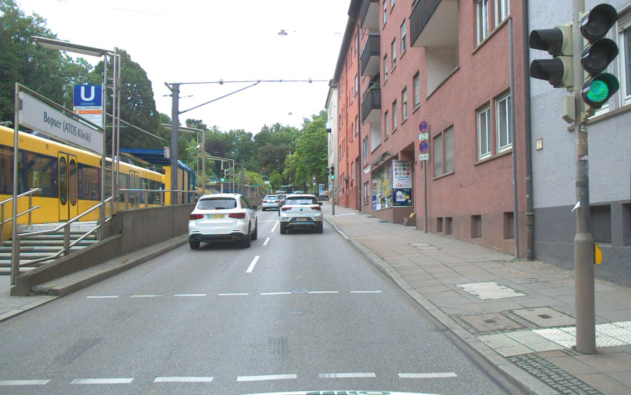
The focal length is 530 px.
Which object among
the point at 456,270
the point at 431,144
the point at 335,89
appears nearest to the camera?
the point at 456,270

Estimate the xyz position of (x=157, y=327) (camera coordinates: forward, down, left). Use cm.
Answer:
(662, 158, 203)

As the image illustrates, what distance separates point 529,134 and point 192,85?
526 inches

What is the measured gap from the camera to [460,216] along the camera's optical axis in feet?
49.1

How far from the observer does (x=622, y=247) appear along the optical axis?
25.1 ft

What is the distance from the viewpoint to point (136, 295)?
8.86 meters

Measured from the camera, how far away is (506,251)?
1177 cm

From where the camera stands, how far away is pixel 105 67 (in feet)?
43.6

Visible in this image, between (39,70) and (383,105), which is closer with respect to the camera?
(383,105)

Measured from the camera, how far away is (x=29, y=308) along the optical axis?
7.66 m

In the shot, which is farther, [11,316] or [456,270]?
[456,270]

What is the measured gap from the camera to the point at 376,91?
105ft

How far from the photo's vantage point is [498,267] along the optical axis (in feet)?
33.0

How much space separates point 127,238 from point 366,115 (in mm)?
19450

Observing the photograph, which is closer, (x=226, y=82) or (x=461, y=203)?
(x=461, y=203)

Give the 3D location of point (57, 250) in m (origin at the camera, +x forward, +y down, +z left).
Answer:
(11.94, 1.19, 5.93)

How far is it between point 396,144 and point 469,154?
1030 centimetres

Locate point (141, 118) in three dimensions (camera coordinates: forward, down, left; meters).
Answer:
(74.92, -10.11, 25.30)

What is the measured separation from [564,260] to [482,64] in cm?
589

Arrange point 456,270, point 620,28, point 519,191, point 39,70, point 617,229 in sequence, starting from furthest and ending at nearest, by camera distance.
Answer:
point 39,70 → point 519,191 → point 456,270 → point 617,229 → point 620,28

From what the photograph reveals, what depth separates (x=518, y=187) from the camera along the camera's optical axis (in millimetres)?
10807

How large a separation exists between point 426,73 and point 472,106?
5.12 meters

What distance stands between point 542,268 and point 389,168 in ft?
54.9
